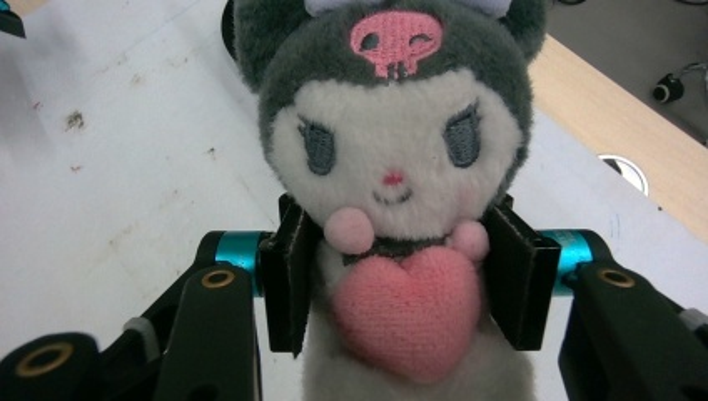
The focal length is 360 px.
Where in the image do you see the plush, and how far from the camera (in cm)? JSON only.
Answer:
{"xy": [393, 167], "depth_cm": 7.0}

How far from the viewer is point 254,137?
0.34m

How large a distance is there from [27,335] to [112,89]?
239 mm

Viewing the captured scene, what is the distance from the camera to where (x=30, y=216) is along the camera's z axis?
0.33 meters

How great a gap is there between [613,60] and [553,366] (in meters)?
1.11

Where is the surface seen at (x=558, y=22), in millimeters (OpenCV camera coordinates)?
(618, -536, 1087)

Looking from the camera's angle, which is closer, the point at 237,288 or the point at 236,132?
the point at 237,288

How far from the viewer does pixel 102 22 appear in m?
0.41

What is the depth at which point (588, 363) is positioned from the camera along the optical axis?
0.214 feet

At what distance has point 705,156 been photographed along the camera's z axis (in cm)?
31.6

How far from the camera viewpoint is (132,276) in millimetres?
305

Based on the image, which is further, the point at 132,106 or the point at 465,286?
the point at 132,106

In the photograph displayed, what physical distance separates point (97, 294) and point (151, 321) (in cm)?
30.1

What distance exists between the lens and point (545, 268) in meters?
0.07

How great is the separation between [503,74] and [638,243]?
11.53 inches

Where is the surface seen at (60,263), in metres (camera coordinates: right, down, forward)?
(-0.257, 0.055, 0.316)

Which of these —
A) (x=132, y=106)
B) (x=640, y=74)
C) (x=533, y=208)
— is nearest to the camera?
(x=533, y=208)

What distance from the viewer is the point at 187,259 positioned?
305 millimetres
